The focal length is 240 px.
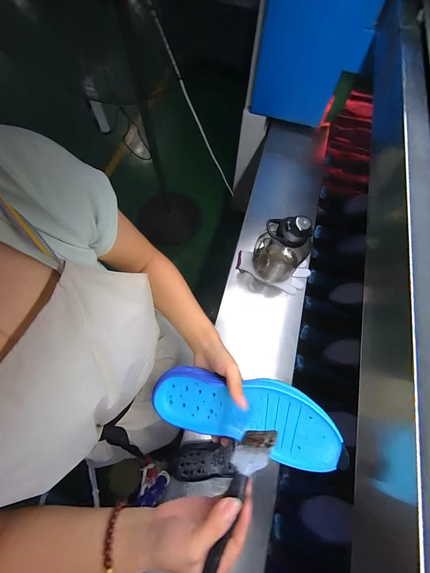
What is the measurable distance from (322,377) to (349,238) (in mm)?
466

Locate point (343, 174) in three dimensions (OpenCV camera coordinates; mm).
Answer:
(512, -449, 966)

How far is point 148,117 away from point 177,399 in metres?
1.24

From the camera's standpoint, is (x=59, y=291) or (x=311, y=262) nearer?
(x=59, y=291)

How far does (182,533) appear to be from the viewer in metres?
0.24

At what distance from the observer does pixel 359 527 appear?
1.722ft

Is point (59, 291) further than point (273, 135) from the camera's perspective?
No

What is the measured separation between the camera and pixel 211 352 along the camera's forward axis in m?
0.35

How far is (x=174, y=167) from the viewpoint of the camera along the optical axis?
1350mm

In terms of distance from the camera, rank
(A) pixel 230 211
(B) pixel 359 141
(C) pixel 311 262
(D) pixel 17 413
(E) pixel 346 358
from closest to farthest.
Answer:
1. (D) pixel 17 413
2. (E) pixel 346 358
3. (C) pixel 311 262
4. (B) pixel 359 141
5. (A) pixel 230 211

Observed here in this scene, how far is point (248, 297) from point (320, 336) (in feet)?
0.78

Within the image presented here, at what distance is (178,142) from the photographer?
1228 mm

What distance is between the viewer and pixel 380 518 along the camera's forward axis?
20.35 inches

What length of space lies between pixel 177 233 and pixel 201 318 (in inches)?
51.71

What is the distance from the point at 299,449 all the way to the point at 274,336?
0.38 metres

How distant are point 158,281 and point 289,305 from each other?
44.1 cm

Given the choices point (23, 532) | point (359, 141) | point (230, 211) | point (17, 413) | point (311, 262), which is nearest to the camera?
point (17, 413)

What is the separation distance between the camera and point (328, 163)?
964 mm

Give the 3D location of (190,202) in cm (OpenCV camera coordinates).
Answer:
(-15.5, -51.9, 149.6)

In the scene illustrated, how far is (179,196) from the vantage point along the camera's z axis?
1.48 m

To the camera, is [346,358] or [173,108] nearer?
[346,358]

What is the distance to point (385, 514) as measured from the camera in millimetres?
515

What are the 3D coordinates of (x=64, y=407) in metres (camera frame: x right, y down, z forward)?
(-0.124, 0.099, 0.198)
